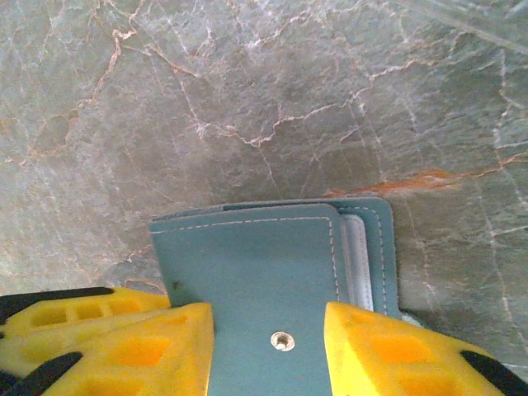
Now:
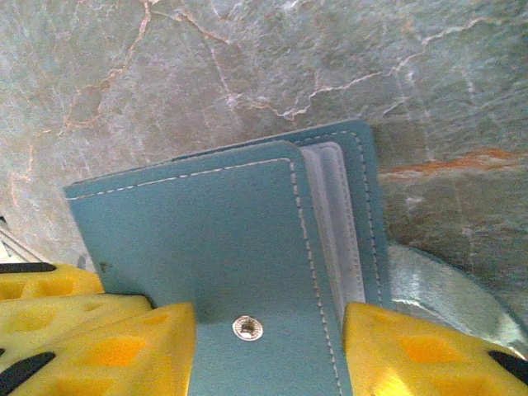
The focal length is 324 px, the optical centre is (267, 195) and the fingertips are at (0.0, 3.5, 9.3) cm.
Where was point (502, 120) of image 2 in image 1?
[441, 145]
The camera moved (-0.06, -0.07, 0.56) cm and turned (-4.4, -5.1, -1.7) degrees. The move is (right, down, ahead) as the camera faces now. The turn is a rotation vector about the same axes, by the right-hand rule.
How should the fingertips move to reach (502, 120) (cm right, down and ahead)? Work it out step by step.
Same point in image 1: (441, 145)
Lens distortion: small, but the parallax is too slight for a reliable depth
Estimated depth ≈ 7.5 cm
Right of the camera = (x - centre x) × depth / focal length = (502 - 267) × 7.5 / 324 = 5.4 cm
Down from the camera = (y - centre y) × depth / focal length = (120 - 195) × 7.5 / 324 = -1.7 cm
From the fingertips = (right, down, depth) - fingertips = (5.4, -1.7, 7.5) - (0.0, 3.5, 9.3) = (5.4, -5.2, -1.8) cm
Would closing now pinch that exact spot? no
